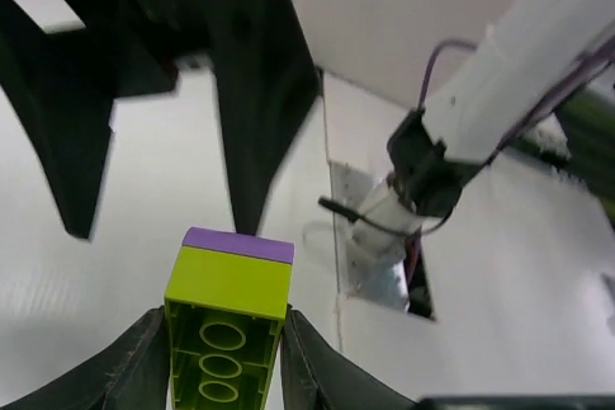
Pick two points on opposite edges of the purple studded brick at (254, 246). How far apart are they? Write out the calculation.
Real size ≈ 3.1 cm
Edge pixels: (185, 235), (293, 253)
Size in the image = √((293 - 185)² + (253 - 235)²) = 109 px
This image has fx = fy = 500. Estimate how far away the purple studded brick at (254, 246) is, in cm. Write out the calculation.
Depth = focal length × real size / size in the image = 500 × 3.1 / 109 = 14.2 cm
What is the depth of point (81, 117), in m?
0.236
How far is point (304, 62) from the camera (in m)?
0.207
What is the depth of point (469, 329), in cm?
57.8
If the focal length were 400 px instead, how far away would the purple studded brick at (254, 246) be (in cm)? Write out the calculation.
Depth = focal length × real size / size in the image = 400 × 3.1 / 109 = 11.4 cm
